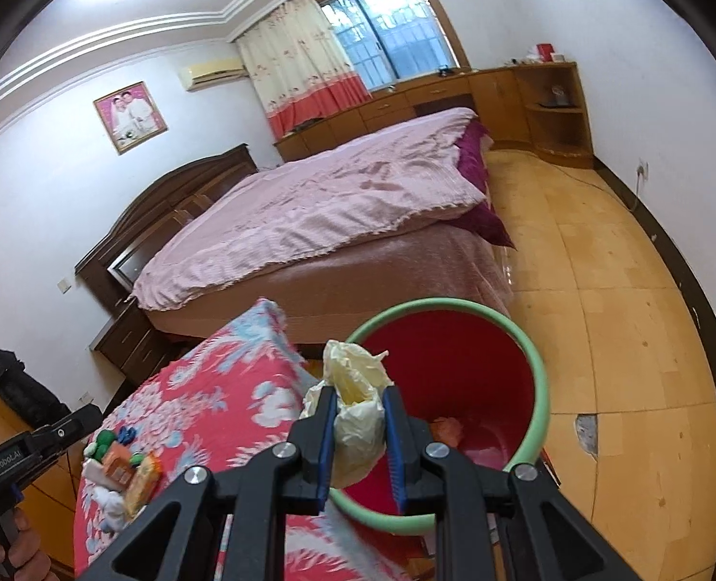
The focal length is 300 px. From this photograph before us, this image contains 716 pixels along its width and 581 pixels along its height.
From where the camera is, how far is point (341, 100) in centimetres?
273.9

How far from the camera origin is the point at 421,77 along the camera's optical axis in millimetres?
2434

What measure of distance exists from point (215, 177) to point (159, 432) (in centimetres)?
268.8

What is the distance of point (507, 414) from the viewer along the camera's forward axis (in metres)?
0.353

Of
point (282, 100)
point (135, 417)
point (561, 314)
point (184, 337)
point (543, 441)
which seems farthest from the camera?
point (282, 100)

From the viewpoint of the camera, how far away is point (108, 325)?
4.649ft

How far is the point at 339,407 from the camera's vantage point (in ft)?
0.361

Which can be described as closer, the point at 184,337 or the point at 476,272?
the point at 476,272

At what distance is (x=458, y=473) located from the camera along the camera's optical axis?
6.4cm

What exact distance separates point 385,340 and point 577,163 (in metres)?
2.196

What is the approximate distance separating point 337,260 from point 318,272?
66mm

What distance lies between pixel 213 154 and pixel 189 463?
9.741 ft

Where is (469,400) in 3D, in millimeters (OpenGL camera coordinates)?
(168, -163, -399)

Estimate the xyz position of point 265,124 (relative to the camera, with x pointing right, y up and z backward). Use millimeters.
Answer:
(-1104, 2046, -3059)

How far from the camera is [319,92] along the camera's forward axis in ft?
8.913

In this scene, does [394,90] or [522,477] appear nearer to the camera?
[522,477]

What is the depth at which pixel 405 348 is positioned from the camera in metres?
0.361

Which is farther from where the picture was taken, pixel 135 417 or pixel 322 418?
pixel 135 417

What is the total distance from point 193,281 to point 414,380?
3.639 feet

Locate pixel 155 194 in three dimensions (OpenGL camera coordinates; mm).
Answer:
(-1639, 832, -1909)

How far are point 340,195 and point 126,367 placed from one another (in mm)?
1650

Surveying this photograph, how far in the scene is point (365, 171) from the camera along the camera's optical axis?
1088 mm

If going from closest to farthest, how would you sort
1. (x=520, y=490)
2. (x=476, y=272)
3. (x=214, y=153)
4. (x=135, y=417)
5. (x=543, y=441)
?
(x=520, y=490) < (x=543, y=441) < (x=135, y=417) < (x=476, y=272) < (x=214, y=153)
